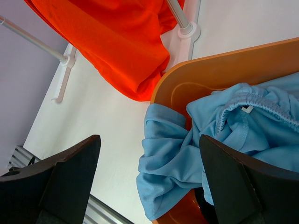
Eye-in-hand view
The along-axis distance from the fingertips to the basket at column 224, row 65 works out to 17.0 centimeters.
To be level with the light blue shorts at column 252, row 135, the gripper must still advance 5.4 centimeters.
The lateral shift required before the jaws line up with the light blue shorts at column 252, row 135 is 13.8 centimeters to the right.
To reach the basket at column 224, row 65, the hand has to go right.
